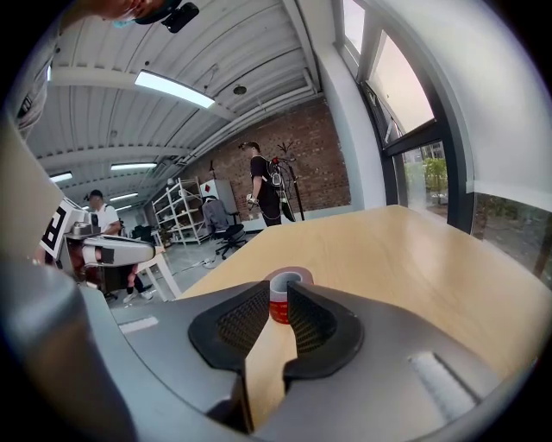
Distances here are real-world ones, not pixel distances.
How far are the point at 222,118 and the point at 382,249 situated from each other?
3697 millimetres

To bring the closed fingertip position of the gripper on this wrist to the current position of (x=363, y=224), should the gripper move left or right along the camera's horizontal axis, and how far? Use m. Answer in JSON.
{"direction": "right", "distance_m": 0.275}

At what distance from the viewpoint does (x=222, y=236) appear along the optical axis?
2274mm

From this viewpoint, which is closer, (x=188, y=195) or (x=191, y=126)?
(x=191, y=126)

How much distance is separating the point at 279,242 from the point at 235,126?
3.063 meters

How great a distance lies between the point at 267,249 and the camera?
1.254ft

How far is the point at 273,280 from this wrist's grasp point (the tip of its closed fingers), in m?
0.059

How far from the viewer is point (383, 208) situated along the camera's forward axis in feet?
1.437

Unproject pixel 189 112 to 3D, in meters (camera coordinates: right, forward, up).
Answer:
(-1.744, 1.879, 2.141)

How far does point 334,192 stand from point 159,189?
682.6 cm

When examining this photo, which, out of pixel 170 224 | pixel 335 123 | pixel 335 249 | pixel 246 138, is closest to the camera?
pixel 335 249

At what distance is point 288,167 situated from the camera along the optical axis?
2629 millimetres

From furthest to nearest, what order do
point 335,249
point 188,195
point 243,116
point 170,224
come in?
point 170,224, point 188,195, point 243,116, point 335,249

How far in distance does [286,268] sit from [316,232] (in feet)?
0.898

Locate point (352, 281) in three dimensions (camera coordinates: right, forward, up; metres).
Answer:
(0.117, 0.172, -0.096)

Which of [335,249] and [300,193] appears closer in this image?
[335,249]

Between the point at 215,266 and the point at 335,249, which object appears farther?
the point at 215,266

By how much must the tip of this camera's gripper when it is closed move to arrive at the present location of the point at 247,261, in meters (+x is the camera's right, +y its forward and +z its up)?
(-0.072, 0.234, -0.061)

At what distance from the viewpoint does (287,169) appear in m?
2.638

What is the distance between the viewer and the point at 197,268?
202.8 cm

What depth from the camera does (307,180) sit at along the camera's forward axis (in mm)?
2536

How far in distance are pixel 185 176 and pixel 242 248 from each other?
4937mm

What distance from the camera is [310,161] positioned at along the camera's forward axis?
2.398 meters

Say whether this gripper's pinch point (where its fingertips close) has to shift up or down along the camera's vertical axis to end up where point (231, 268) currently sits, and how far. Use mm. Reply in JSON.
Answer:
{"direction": "down", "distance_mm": 75}

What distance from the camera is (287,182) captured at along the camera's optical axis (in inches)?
106.41

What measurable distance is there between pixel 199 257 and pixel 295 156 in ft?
9.645

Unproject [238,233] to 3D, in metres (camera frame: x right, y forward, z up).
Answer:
(-0.890, 2.986, -0.333)
